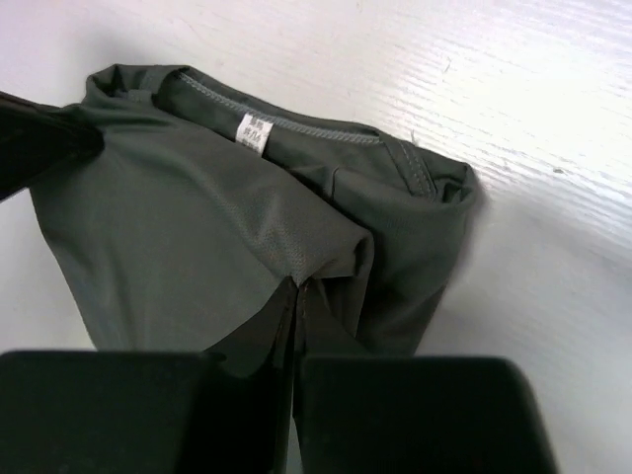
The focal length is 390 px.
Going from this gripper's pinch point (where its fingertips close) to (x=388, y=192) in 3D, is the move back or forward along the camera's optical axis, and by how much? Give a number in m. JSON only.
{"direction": "forward", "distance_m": 0.023}

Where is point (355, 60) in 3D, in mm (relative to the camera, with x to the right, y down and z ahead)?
(19, -90, 189)

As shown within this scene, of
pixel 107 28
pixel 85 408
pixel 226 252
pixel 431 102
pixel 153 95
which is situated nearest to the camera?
pixel 85 408

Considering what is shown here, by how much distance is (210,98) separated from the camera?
8.86 inches

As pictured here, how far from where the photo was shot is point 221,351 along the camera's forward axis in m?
0.077

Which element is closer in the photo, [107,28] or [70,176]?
[70,176]

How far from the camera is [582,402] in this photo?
0.160 meters

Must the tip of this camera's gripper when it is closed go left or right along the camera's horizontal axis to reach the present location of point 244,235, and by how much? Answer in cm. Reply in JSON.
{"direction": "left", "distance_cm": 2.5}

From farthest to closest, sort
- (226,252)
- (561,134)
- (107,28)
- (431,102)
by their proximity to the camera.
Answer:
1. (107,28)
2. (226,252)
3. (431,102)
4. (561,134)

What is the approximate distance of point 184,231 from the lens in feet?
0.705

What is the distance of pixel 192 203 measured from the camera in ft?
0.686

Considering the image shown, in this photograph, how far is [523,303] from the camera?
0.166 metres

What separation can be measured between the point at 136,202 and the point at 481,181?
186 mm

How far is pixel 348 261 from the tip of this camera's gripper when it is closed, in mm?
25

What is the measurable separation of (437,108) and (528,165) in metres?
0.046

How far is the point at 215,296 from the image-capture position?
21.2 cm

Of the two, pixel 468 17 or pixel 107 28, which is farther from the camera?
pixel 107 28

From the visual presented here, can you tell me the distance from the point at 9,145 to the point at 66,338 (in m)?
0.219

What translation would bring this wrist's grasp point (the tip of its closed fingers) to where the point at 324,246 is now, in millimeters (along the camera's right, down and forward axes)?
(10, -15, 7)

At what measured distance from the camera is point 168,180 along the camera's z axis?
21.2 cm

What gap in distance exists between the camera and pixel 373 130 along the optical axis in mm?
186

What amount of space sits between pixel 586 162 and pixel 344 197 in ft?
0.323

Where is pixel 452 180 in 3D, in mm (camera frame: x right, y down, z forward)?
(60, -28, 171)

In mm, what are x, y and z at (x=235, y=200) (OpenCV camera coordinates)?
(-37, -19, 175)

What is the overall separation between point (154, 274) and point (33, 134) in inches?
3.73

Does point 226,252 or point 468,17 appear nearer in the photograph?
point 468,17

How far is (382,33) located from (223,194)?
0.350 feet
